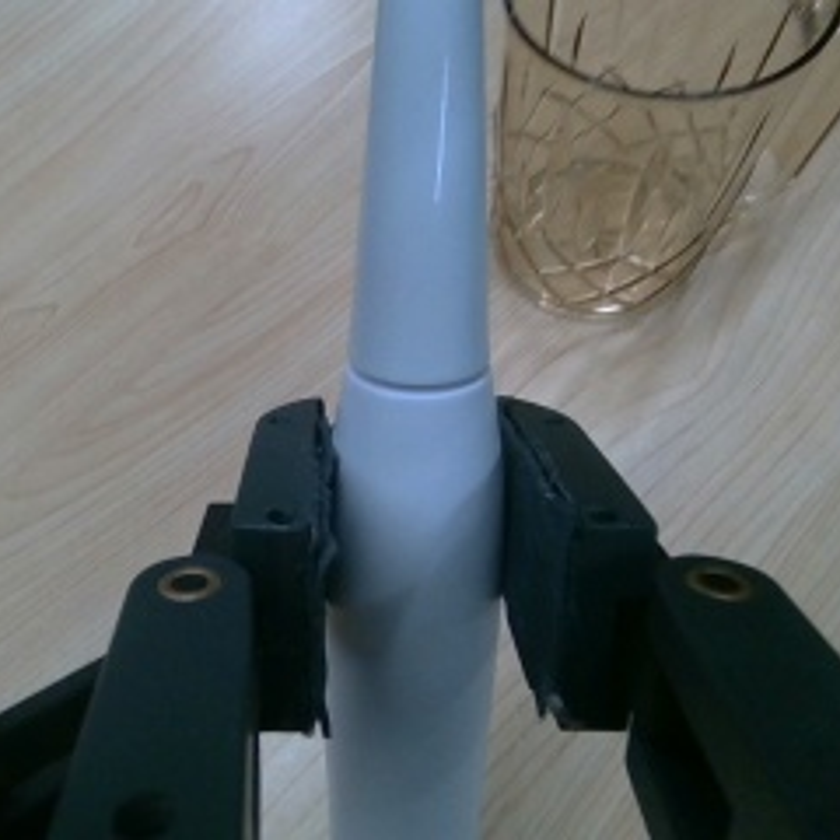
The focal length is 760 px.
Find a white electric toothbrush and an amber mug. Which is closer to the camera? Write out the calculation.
White electric toothbrush: at (411, 628), depth: about 9.6 cm
Amber mug: at (673, 96), depth: about 16.2 cm
Comparison: 9.6 < 16.2
Closer: white electric toothbrush
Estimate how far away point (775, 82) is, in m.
0.160
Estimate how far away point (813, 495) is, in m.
0.225
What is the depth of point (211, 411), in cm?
26.1
